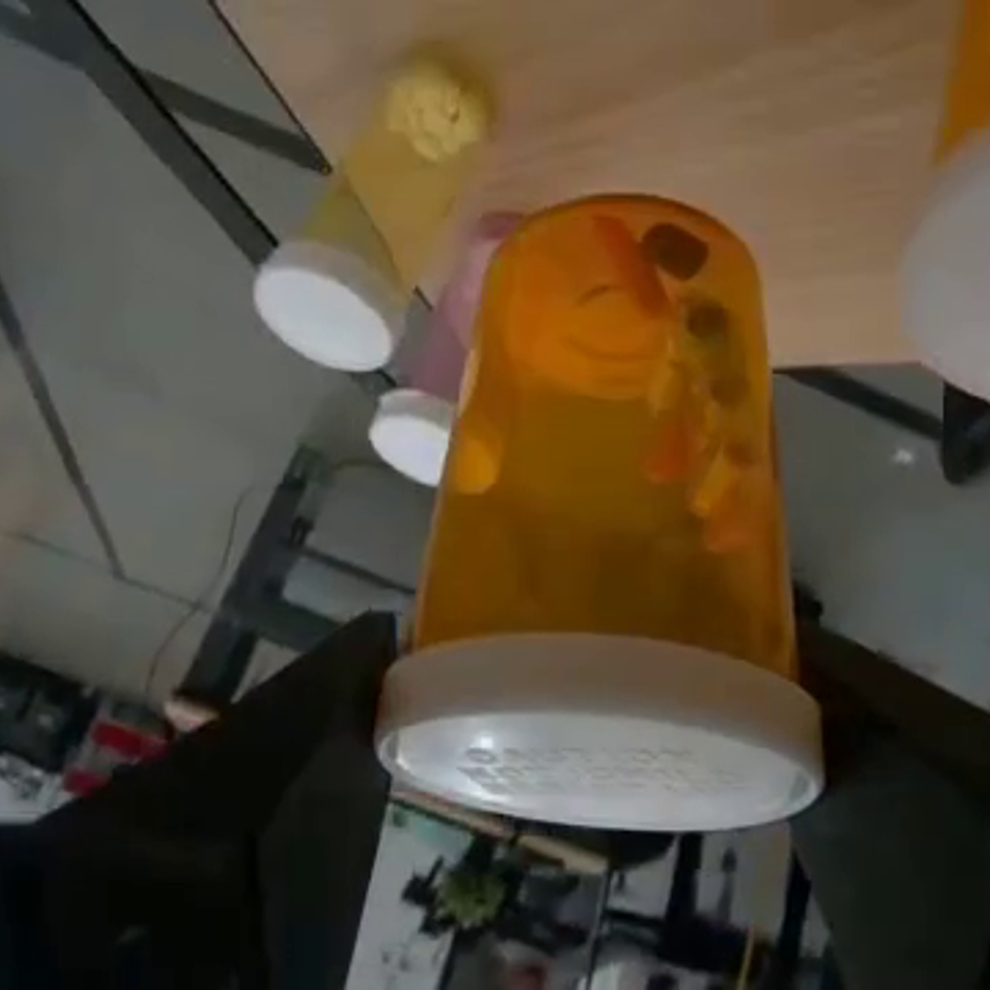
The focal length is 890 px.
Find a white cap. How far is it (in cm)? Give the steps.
Pixel: (548, 727)
Edges: (381, 716), (820, 746)
Apparent size = sqrt((820 - 381)^2 + (746 - 716)^2) = 440 px
Actual size ≈ 4.2 cm
Depth = focal length * actual size / apparent size = 890 * 4.2 / 440 = 8.5 cm
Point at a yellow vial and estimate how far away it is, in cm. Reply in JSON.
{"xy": [334, 284], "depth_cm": 14.6}
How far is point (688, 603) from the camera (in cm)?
8.6
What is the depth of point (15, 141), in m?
1.773
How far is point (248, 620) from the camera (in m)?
2.446
